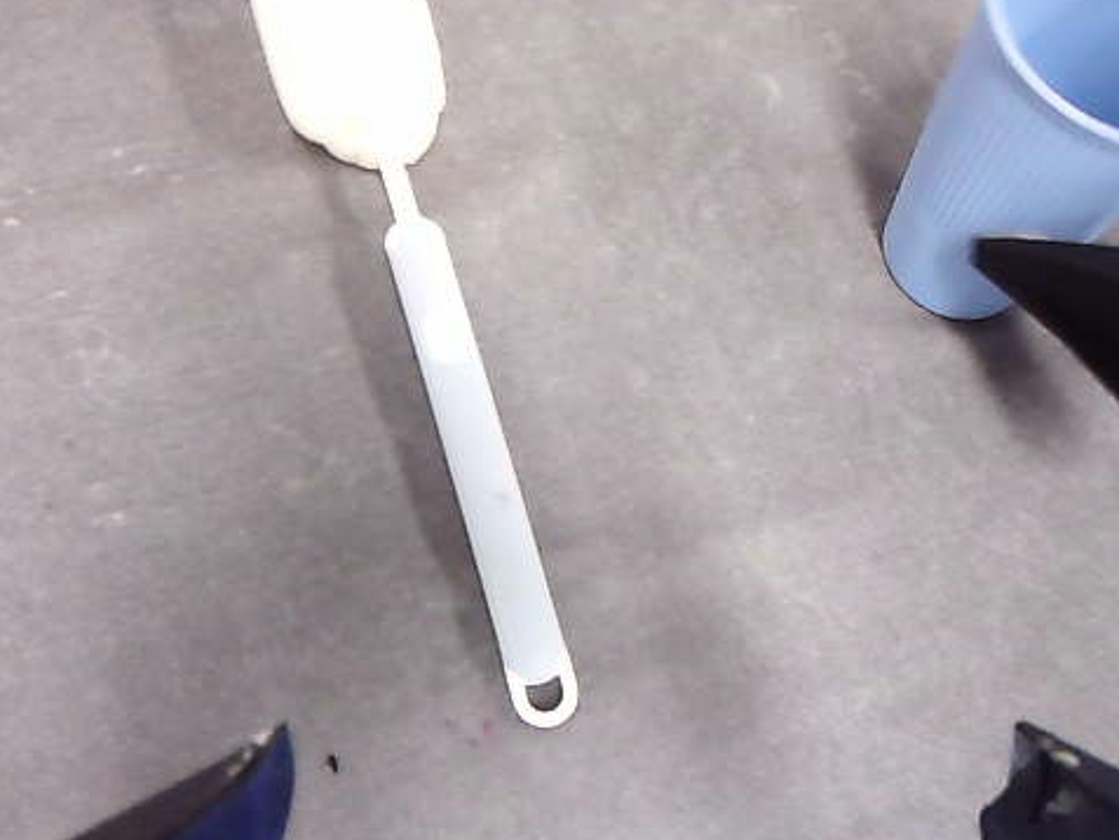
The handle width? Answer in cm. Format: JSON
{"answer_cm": 1.7}
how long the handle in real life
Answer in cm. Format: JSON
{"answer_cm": 16.9}
